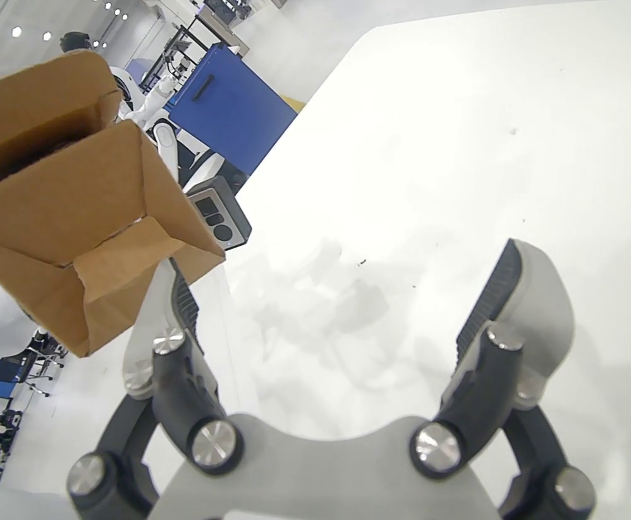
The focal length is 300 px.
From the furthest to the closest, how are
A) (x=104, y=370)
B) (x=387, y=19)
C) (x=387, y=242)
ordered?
(x=104, y=370) > (x=387, y=19) > (x=387, y=242)

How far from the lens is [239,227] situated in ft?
0.962

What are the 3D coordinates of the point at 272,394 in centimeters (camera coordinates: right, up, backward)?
(-4.8, -15.9, -36.6)

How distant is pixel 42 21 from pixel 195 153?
17.289 ft

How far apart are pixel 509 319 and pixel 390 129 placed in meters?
0.413

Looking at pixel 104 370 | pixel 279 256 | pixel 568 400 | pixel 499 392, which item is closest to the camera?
pixel 499 392

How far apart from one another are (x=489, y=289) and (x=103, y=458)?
111 millimetres

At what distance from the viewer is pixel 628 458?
0.158m

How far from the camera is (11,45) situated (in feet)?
14.533

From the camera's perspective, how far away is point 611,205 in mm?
212

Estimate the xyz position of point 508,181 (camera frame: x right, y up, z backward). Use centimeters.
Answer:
(18.4, 7.3, -27.6)

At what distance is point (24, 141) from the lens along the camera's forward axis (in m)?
0.111

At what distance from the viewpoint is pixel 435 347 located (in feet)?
0.855

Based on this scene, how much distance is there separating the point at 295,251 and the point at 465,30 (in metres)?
0.413

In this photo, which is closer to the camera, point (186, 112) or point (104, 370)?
point (186, 112)

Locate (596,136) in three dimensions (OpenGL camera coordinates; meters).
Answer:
(0.239, 0.104, -0.237)

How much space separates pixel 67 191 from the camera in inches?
4.90

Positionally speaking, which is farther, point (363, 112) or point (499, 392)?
point (363, 112)

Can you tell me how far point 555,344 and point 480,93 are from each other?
0.376m

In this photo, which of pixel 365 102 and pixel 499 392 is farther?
pixel 365 102

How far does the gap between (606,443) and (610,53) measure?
33.5 cm

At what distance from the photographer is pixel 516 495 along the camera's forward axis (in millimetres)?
68

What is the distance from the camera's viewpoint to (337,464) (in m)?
0.057
